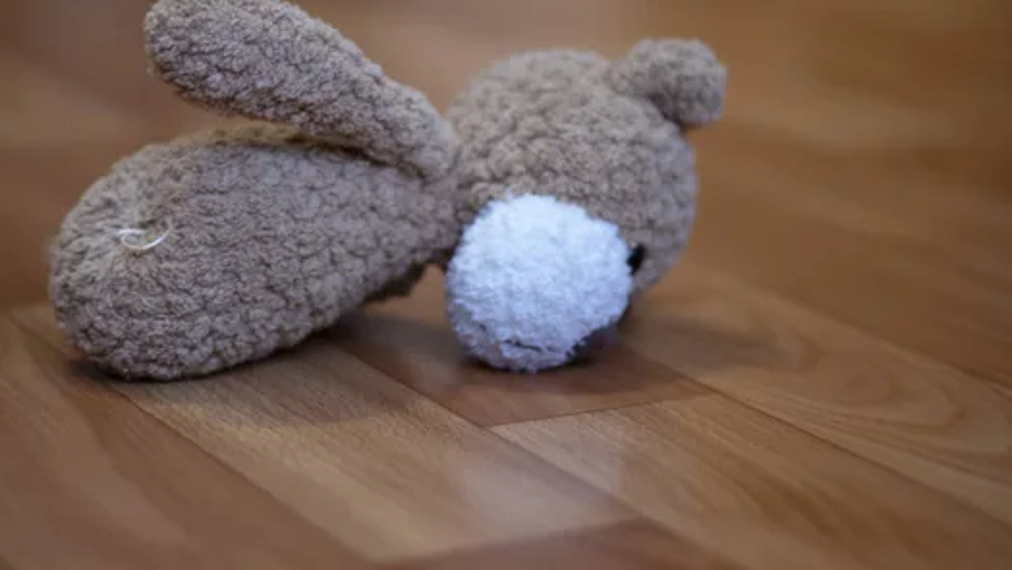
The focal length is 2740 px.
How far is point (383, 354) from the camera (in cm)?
71.5
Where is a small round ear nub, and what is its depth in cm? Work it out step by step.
Location: (674, 80)
Opposite edges: (617, 60), (721, 97)
Apparent span = √((721 − 617)² + (97 − 60)²) = 110 px
True span ≈ 2.8 cm
Distance = focal length × true span ÷ apparent span = 2740 × 2.8 ÷ 110 = 69.7 cm
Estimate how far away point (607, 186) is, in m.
0.69
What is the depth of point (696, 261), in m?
0.81
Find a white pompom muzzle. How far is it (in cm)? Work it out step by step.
Location: (535, 283)
Opposite edges: (454, 329), (618, 234)
Apparent span = √((618 − 454)² + (329 − 234)²) = 190 px
True span ≈ 4.7 cm
Distance = focal length × true span ÷ apparent span = 2740 × 4.7 ÷ 190 = 67.8 cm
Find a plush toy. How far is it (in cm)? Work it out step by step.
Location: (381, 192)
Opposite edges: (62, 227), (688, 163)
Apparent span = √((688 − 62)² + (227 − 163)²) = 629 px
True span ≈ 15.7 cm
Distance = focal length × true span ÷ apparent span = 2740 × 15.7 ÷ 629 = 68.4 cm
